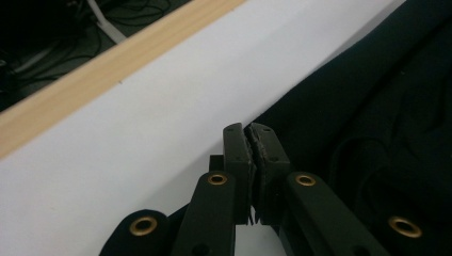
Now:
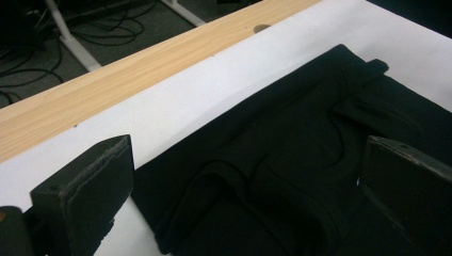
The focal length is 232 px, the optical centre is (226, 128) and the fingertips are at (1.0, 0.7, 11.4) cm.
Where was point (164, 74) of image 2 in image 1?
[190, 33]
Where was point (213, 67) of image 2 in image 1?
[234, 20]
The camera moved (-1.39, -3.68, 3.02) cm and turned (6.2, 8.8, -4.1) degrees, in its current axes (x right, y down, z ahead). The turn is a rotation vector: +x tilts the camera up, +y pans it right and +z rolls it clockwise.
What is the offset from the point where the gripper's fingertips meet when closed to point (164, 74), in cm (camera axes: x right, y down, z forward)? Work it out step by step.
Match in image 1: (190, 33)
Lens distortion: small
With the camera's turn undone = (190, 33) rotated by (-6.2, -8.8, 4.1) degrees = (161, 55)
Parallax in y = 55 - 74 = -19 px
Pixels from centre = 55 - 128 = -73 px
Depth = (focal length × move down - pixels from centre × move ahead) / parallax = (232 × (-3.68) - (-73) × 3.02) / (-19) = (-853.76 - (-220.46)) / (-19) = -633.3 / (-19) = 33.3 cm
Right of the camera = (x - centre x) × depth / focal length = (164 - 226) × 33.3 / 232 = -8.9 cm
Down from the camera = (y - centre y) × depth / focal length = (74 - 128) × 33.3 / 232 = -7.8 cm
Offset = (right, down, depth) - fingertips = (-8.9, -7.8, 33.3) - (1.0, 0.7, 11.4) = (-9.9, -8.5, 21.9) cm
Between the fingers? no
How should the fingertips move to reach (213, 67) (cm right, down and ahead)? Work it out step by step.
Match in image 1: (234, 20)
Lens distortion: small
With the camera's turn undone = (234, 20) rotated by (-6.2, -8.8, 4.1) degrees = (205, 48)
Parallax in y = 48 - 67 = -19 px
Pixels from centre = 48 - 128 = -80 px
Depth = (focal length × move down - pixels from centre × move ahead) / parallax = (232 × (-3.68) - (-80) × 3.02) / (-19) = (-853.76 - (-241.6)) / (-19) = -612.16 / (-19) = 32.2 cm
Right of the camera = (x - centre x) × depth / focal length = (213 - 226) × 32.2 / 232 = -1.8 cm
Down from the camera = (y - centre y) × depth / focal length = (67 - 128) × 32.2 / 232 = -8.5 cm
Offset = (right, down, depth) - fingertips = (-1.8, -8.5, 32.2) - (1.0, 0.7, 11.4) = (-2.8, -9.2, 20.8) cm
Between the fingers? no
